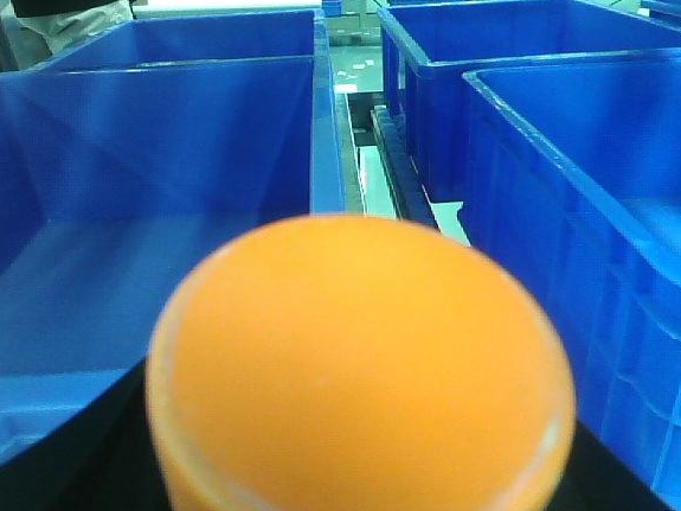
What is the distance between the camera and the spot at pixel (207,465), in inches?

2.6 in

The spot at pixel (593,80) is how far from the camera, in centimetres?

58.0 cm

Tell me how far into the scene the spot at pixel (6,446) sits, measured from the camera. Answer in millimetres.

202 mm

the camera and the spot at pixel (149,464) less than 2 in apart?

No

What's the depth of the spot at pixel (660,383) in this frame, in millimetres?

277 mm

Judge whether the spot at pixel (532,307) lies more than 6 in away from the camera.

No

